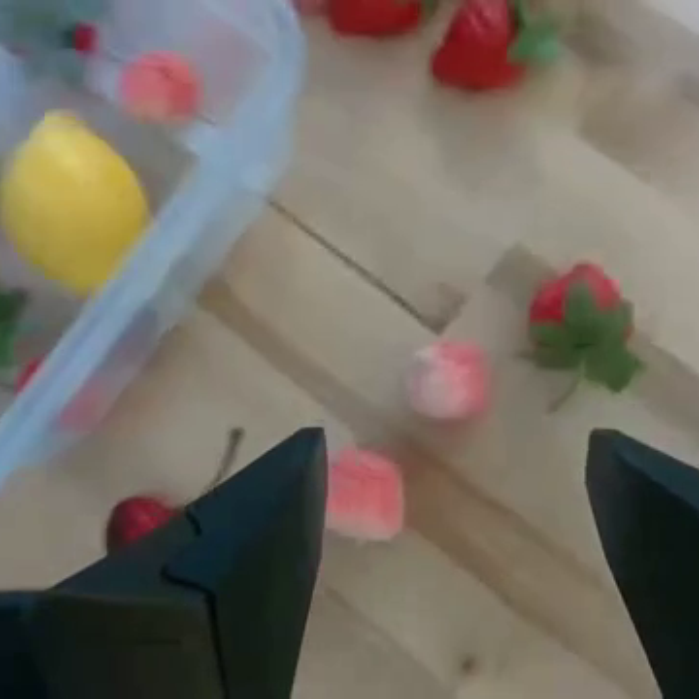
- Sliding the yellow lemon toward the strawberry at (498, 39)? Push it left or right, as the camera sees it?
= right
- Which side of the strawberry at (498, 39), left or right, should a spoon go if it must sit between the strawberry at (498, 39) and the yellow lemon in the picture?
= left
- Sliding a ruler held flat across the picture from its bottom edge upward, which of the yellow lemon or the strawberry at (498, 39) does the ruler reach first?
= the yellow lemon
